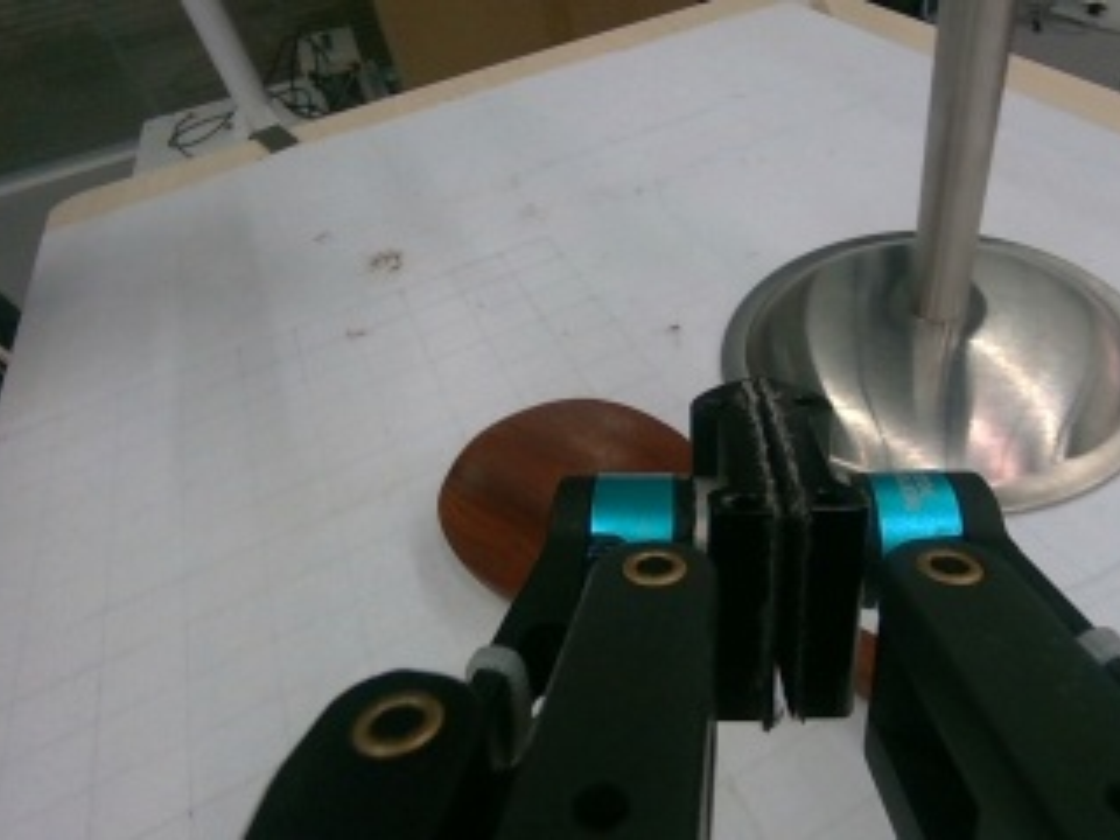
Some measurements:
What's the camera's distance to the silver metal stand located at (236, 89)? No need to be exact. In camera coordinates, the silver metal stand located at (236, 89) has a depth of 194 cm.
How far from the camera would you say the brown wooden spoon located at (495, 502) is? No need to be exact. The z-distance from the camera to the brown wooden spoon located at (495, 502) is 23 cm.
